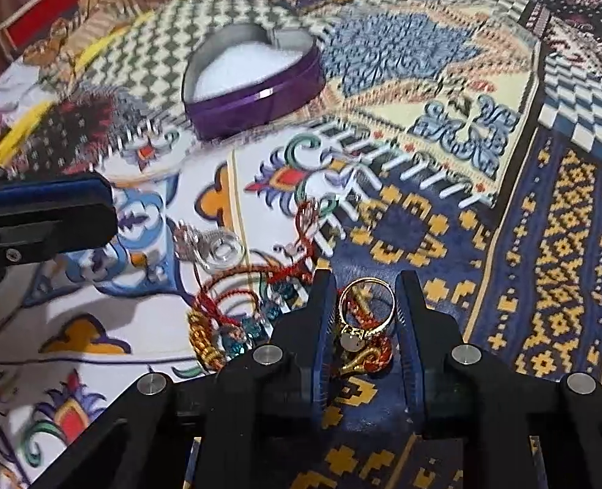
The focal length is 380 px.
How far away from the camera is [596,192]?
0.17 m

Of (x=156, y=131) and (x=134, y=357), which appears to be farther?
(x=156, y=131)

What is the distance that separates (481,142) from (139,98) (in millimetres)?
273

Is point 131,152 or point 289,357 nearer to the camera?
point 289,357

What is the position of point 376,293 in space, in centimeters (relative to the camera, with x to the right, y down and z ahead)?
(2.7, 1.8, 13.5)

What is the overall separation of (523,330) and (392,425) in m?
0.06

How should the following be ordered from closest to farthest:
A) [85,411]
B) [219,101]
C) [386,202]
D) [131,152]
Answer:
[85,411], [386,202], [219,101], [131,152]

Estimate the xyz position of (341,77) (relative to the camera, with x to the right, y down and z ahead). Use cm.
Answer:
(2.7, -11.9, 25.1)

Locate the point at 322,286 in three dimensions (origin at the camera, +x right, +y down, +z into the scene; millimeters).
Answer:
(6, 13, 113)

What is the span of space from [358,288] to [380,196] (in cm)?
4.8

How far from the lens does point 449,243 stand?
156 mm

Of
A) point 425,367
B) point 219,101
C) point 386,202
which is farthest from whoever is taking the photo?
point 219,101

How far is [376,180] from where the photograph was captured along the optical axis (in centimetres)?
16.7

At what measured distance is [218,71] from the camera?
25.2 centimetres

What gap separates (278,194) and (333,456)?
112 millimetres

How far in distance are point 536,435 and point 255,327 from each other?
0.10 metres

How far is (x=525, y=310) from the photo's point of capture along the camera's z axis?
124mm

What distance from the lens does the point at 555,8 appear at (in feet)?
1.25

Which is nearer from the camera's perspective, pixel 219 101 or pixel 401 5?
pixel 219 101

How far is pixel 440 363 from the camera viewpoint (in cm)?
7.9

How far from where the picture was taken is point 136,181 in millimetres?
232

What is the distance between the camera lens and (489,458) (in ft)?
0.17

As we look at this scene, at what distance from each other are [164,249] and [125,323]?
3.9 cm
